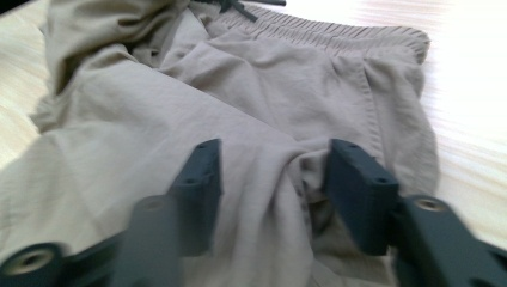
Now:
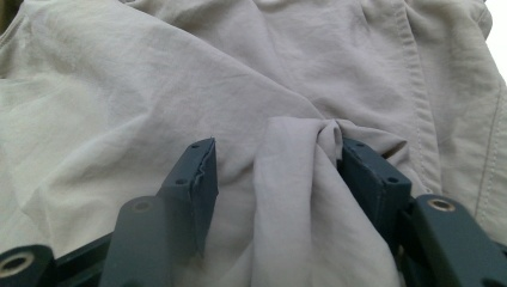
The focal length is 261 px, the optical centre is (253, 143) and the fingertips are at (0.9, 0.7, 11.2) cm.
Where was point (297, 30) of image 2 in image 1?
[284, 83]
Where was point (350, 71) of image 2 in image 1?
[323, 115]
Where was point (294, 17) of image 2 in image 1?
[282, 72]
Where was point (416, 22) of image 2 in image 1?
[372, 77]
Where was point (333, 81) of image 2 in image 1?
[310, 123]
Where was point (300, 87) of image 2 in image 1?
[287, 129]
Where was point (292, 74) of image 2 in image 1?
[281, 119]
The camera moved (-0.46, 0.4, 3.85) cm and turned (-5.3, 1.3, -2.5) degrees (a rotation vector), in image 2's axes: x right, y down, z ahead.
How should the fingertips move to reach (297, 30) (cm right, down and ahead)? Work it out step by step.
Same point in image 1: (284, 83)
Lens distortion: small
With the camera's turn undone = (284, 83) rotated by (5.3, -1.3, 2.5) degrees = (282, 58)
Shift in y = 58 − 30 = 28 px
Pixels from centre = 58 − 143 = -85 px
Depth = (focal length × move down − pixels from centre × move ahead) ÷ shift = (261 × 0.4 − (-85) × 3.85) ÷ 28 = (104.4 − (-327.25)) ÷ 28 = 431.65 ÷ 28 = 15.4 cm
Right of the camera = (x − centre x) × depth ÷ focal length = (297 − 253) × 15.4 ÷ 261 = 2.6 cm
Down from the camera = (y − centre y) × depth ÷ focal length = (30 − 143) × 15.4 ÷ 261 = -6.7 cm
From the fingertips = (right, down, depth) − fingertips = (2.6, -6.7, 15.4) − (0.9, 0.7, 11.2) = (1.7, -7.4, 4.2) cm
Would closing now pinch that exact spot? no
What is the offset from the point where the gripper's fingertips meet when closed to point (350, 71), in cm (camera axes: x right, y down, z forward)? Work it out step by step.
Same point in image 1: (323, 115)
Lens distortion: small
With the camera's turn undone = (323, 115) rotated by (5.3, -1.3, 2.5) degrees = (319, 94)
Shift in x = 319 − 350 = -31 px
Pixels from centre = 319 − 253 = 66 px
Depth = (focal length × move right − pixels from centre × move ahead) ÷ shift = (261 × (-0.46) − 66 × 3.85) ÷ (-31) = (-120.06 − 254.1) ÷ (-31) = -374.16 ÷ (-31) = 12.1 cm
Right of the camera = (x − centre x) × depth ÷ focal length = (350 − 253) × 12.1 ÷ 261 = 4.5 cm
Down from the camera = (y − centre y) × depth ÷ focal length = (71 − 143) × 12.1 ÷ 261 = -3.3 cm
From the fingertips = (right, down, depth) − fingertips = (4.5, -3.3, 12.1) − (0.9, 0.7, 11.2) = (3.6, -4.0, 0.9) cm
Would closing now pinch that exact spot? no
